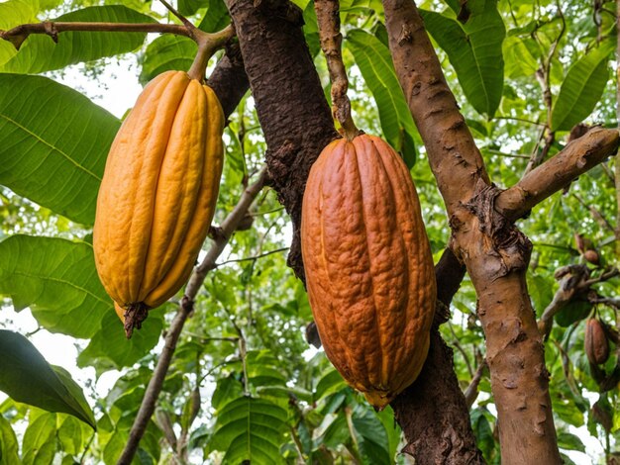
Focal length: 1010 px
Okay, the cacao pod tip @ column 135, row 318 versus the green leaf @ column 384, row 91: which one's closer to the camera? cacao pod tip
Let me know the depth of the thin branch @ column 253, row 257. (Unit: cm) 120.9
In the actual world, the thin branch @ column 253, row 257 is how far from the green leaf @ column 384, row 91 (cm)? 26.8
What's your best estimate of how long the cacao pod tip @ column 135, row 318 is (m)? 0.026
